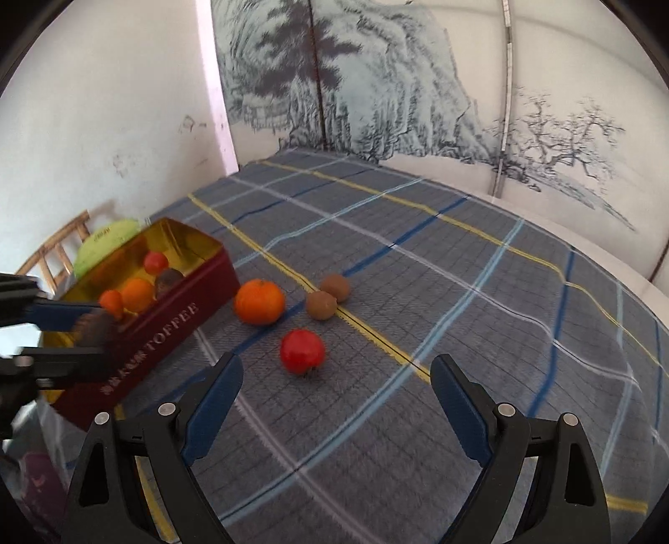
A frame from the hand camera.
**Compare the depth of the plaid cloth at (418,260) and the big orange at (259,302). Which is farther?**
The plaid cloth lies farther out.

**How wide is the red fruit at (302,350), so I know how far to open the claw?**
That'd be about 3 centimeters.

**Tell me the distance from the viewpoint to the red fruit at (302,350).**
16 centimeters, roughly.

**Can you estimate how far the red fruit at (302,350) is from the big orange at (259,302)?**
6 centimeters or so.

